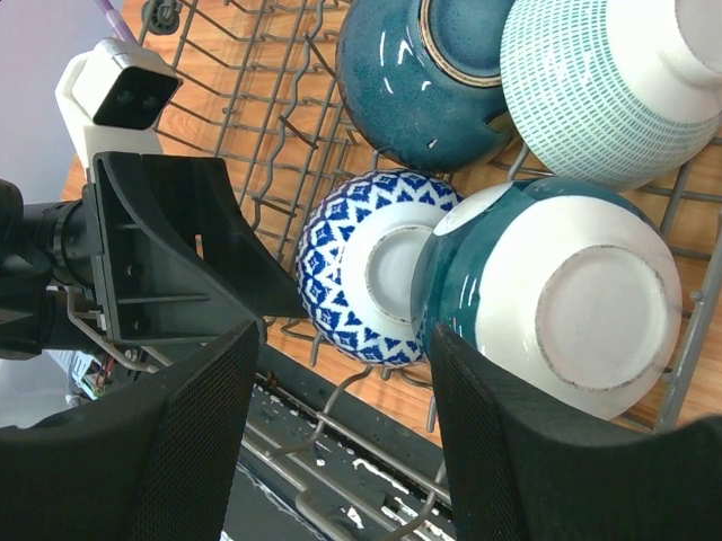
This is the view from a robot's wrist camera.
Q1. Guess how far the spot at pixel (169, 241) is from the lens.
[A] 23.4 centimetres [B] 11.6 centimetres
A1. A

Q2. Check whether the distance from the camera to the spot at pixel (334, 118) exceeds 70 centimetres.
[A] No [B] Yes
A2. A

Q3. Need depth of the spot at pixel (209, 520) from the camera.
[A] 10.2 centimetres [B] 5.0 centimetres
A3. A

Q4. What distance separates the spot at pixel (147, 434) from the camera?
[A] 7.2 centimetres [B] 15.1 centimetres
A4. A

